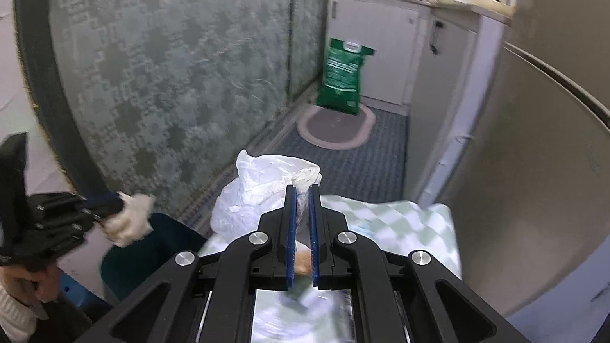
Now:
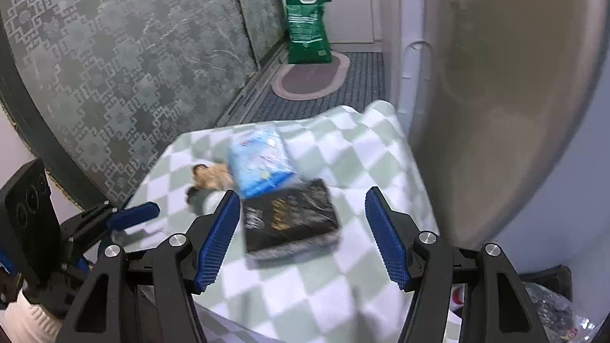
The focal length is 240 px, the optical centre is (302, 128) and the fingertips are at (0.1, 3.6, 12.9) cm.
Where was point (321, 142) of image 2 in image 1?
[401, 240]
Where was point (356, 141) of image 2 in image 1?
[428, 245]
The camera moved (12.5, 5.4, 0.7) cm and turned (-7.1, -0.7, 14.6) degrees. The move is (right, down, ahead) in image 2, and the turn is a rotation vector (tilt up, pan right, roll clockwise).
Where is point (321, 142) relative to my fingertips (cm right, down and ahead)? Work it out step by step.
Same point in image 1: (401, 240)
Lens distortion: too large to triangulate
Estimated depth ≈ 24.1 cm
Right of the camera = (x − centre x) × depth / focal length = (321 − 302) × 24.1 / 240 = 1.9 cm
Down from the camera = (y − centre y) × depth / focal length = (142 − 128) × 24.1 / 240 = 1.4 cm
Offset = (right, down, depth) − fingertips = (1.9, 1.4, 24.1) − (0.1, 3.6, 12.9) = (1.8, -2.2, 11.2) cm
Between the fingers? no
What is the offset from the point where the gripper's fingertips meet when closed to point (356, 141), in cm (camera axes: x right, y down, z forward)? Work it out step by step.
Same point in image 1: (428, 245)
Lens distortion: too large to triangulate
Estimated depth ≈ 23.1 cm
Right of the camera = (x − centre x) × depth / focal length = (356 − 302) × 23.1 / 240 = 5.2 cm
Down from the camera = (y − centre y) × depth / focal length = (141 − 128) × 23.1 / 240 = 1.3 cm
Offset = (right, down, depth) − fingertips = (5.2, 1.3, 23.1) − (0.1, 3.6, 12.9) = (5.1, -2.3, 10.2) cm
Between the fingers? no
